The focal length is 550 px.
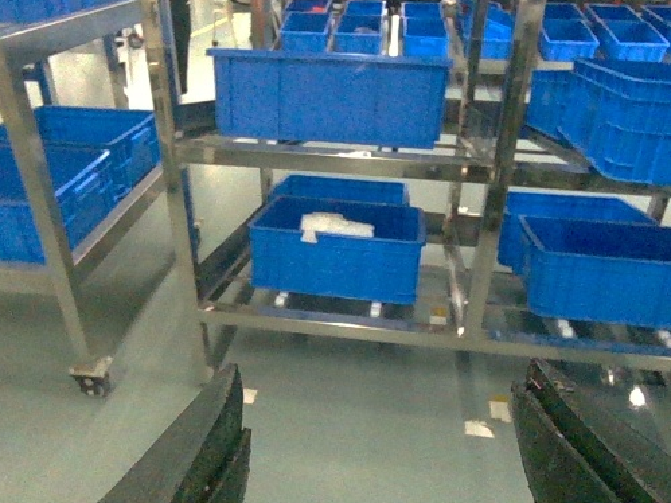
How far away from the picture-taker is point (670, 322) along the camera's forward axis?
1.261 m

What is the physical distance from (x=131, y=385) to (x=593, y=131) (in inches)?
49.62

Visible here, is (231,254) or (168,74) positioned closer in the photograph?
(168,74)

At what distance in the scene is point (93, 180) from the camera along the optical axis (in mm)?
1355

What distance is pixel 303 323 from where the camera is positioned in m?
1.276

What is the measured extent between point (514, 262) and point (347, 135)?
2.308ft

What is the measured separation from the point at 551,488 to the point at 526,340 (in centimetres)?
121.3

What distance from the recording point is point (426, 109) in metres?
1.044

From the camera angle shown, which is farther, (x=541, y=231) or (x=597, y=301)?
(x=541, y=231)

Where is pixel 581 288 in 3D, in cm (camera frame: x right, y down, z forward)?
(56.7, 8.6, 125.2)

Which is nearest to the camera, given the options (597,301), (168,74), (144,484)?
(144,484)

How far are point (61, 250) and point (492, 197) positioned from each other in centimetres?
91.4

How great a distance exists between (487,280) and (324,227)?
0.395m

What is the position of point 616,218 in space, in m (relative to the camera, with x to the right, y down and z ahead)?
(0.848, -0.099, 1.636)

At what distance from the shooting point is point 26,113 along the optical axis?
3.371ft

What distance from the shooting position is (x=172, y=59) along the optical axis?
1.043 metres

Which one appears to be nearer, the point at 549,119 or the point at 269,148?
the point at 269,148

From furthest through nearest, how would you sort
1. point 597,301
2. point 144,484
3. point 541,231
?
point 541,231 → point 597,301 → point 144,484

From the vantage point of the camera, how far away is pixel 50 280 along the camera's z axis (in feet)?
4.023

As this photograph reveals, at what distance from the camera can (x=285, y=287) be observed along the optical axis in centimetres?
136.0

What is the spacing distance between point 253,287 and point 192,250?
223mm

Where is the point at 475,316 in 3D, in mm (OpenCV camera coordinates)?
(305, 143, 1189)

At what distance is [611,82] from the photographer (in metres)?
0.936
